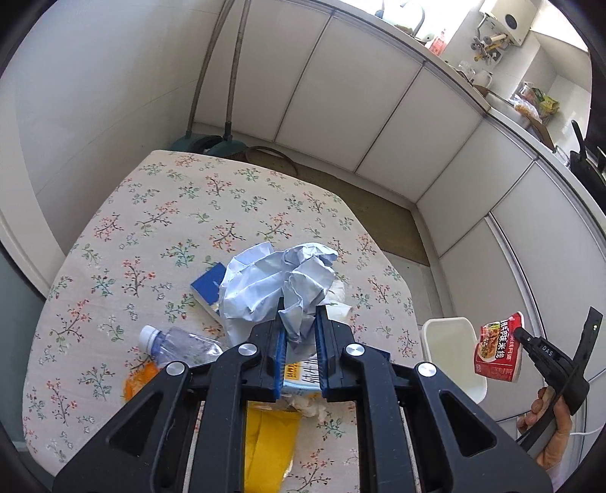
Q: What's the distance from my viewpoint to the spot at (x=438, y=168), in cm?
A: Roughly 97.2 centimeters.
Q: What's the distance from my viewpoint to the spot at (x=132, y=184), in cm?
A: Roughly 33.1 centimeters.
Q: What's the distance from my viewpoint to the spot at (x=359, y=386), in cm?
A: Roughly 6.2 centimeters.
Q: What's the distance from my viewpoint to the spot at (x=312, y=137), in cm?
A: Roughly 92.4 centimeters.
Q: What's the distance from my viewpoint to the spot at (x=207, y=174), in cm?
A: Roughly 40.1 centimeters.
